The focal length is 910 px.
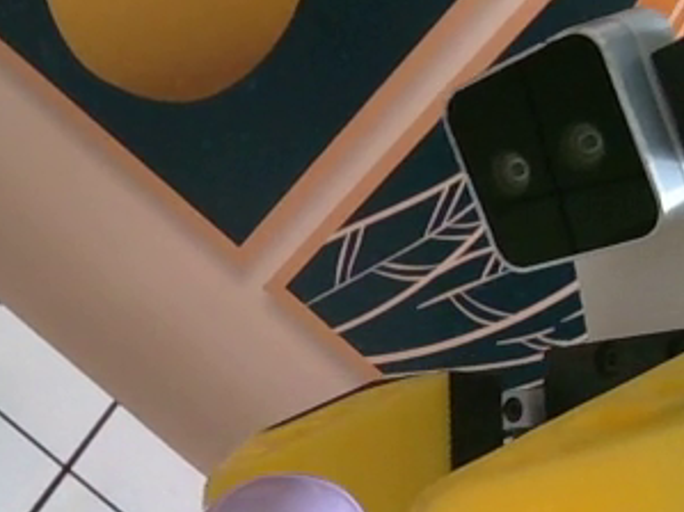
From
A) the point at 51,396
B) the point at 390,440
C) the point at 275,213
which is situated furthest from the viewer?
the point at 275,213

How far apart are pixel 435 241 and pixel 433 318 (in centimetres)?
5.4

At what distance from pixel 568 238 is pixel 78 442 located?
0.396 metres

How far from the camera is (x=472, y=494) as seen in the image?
0.344ft

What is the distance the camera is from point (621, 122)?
0.174 metres

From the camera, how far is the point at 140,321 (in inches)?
25.19

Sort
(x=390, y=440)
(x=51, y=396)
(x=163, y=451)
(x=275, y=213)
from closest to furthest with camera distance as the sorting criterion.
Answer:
1. (x=390, y=440)
2. (x=51, y=396)
3. (x=163, y=451)
4. (x=275, y=213)

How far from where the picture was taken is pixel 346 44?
0.589m

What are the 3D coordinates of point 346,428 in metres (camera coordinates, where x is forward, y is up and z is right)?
(0.169, -0.033, 0.001)

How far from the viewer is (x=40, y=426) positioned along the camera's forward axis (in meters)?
0.498

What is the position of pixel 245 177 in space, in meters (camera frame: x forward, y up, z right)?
(0.614, 0.052, -0.066)

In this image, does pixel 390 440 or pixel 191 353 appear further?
pixel 191 353

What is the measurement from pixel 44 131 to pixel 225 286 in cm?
16.3

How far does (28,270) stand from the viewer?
634 millimetres

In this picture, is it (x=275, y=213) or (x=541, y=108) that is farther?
(x=275, y=213)

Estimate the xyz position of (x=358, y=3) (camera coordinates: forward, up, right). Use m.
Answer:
(0.582, 0.155, 0.008)

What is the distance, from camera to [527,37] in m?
0.579

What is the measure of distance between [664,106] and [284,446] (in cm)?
9.4

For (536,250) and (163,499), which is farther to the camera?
(163,499)

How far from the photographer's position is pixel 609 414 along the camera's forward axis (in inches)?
4.51

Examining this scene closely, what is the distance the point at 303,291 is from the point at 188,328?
0.285 ft

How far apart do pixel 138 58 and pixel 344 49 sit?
13.5 centimetres

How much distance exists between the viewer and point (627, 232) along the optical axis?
0.588 ft
